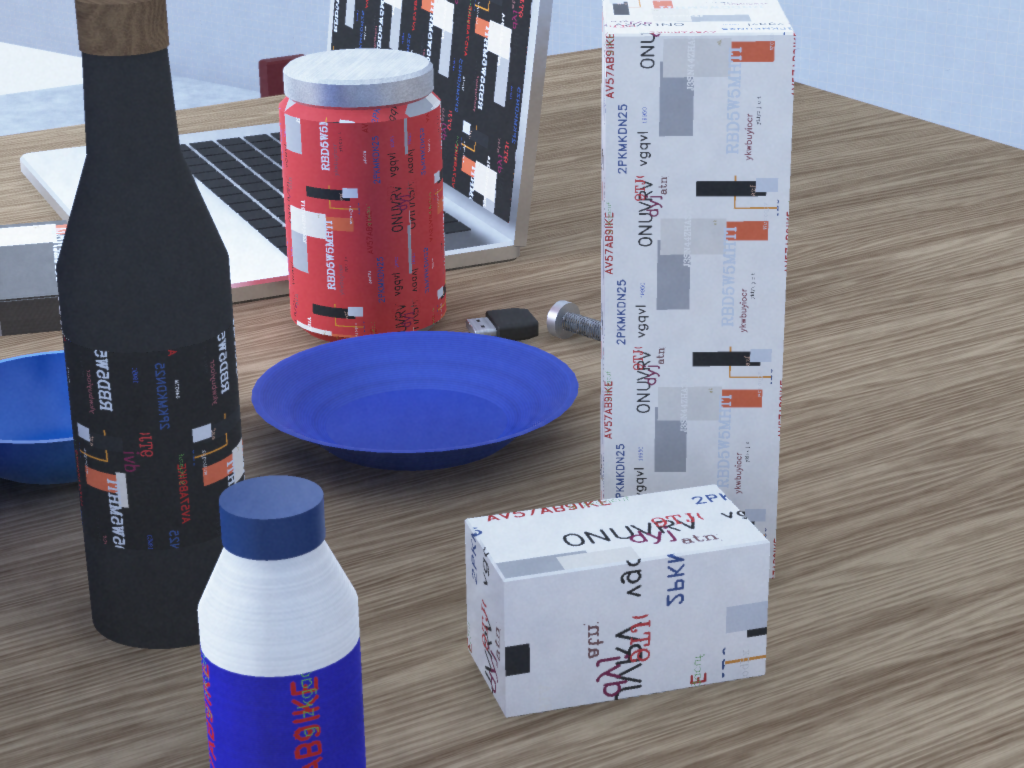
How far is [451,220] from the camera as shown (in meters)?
1.163

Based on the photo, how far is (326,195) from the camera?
977mm

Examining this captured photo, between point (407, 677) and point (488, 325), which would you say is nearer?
point (407, 677)

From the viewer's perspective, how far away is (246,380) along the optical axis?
0.966 metres

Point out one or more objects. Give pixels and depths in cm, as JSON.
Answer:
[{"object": "bottle", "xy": [280, 635], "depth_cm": 56.4}]

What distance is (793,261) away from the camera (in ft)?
3.689

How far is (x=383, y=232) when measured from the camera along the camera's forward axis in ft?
3.224

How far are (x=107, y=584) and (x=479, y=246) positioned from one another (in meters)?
0.448

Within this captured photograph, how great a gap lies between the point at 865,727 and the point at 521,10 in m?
0.555

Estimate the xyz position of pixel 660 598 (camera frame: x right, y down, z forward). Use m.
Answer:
(0.050, 0.073, 0.673)

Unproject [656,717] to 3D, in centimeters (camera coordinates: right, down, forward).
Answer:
(4.9, 11.3, 67.2)

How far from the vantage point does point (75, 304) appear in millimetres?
679

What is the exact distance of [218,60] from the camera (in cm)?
548.9

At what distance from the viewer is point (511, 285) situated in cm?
109.2

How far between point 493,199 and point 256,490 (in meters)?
0.590

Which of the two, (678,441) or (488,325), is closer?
(678,441)

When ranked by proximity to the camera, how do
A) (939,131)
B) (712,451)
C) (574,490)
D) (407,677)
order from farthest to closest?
(939,131), (574,490), (712,451), (407,677)

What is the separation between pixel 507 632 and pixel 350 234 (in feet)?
1.200
